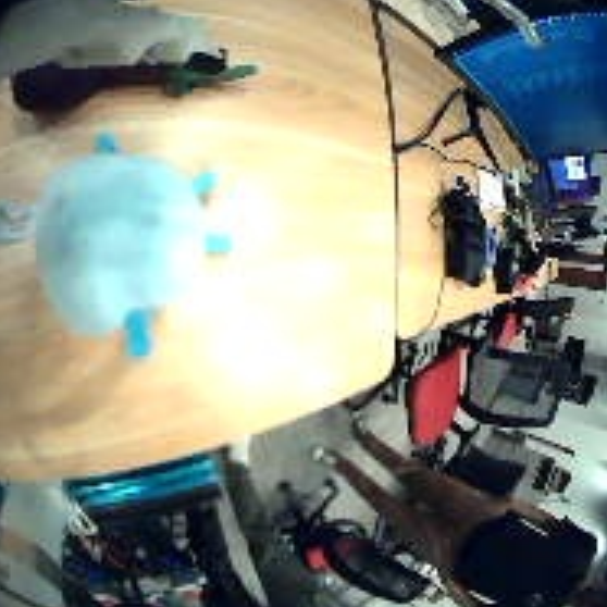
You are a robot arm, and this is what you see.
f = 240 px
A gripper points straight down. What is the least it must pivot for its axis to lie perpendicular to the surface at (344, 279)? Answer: around 0°
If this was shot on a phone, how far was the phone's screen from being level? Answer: around 31°
